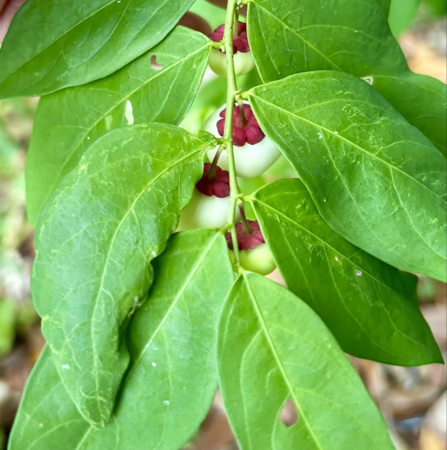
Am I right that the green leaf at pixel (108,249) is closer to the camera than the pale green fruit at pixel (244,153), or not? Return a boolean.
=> True
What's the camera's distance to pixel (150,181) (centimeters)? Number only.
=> 12.8
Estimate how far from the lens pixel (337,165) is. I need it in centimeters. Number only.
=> 12.9
